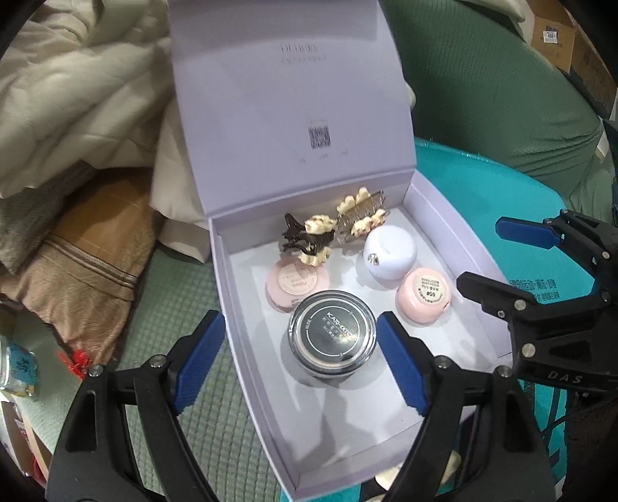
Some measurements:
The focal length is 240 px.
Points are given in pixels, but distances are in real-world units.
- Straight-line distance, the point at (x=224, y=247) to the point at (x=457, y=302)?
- roughly 23.1 cm
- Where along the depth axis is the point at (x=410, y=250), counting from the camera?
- roughly 19.1 cm
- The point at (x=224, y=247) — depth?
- roughly 20.4 cm
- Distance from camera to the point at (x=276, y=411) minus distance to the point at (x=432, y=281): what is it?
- roughly -3.8 cm
